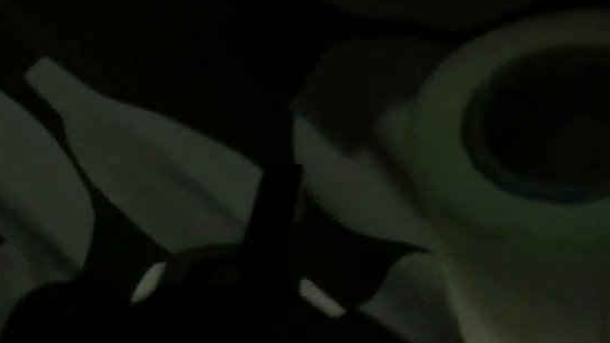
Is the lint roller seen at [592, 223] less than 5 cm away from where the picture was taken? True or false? False
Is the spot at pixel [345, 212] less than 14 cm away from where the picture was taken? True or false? False
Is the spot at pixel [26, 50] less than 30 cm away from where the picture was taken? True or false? True
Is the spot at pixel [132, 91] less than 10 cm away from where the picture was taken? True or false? False
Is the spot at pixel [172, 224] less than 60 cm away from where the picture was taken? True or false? True
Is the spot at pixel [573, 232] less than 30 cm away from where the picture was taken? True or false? True
